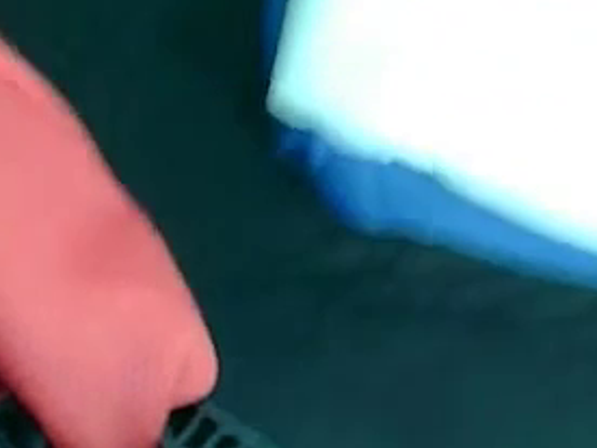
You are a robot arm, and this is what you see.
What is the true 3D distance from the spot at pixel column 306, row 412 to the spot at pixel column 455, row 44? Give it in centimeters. 9.5
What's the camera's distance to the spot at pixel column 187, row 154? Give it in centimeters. 25.0
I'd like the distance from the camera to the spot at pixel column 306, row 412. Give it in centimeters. 24.5
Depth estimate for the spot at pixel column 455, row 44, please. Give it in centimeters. 23.0
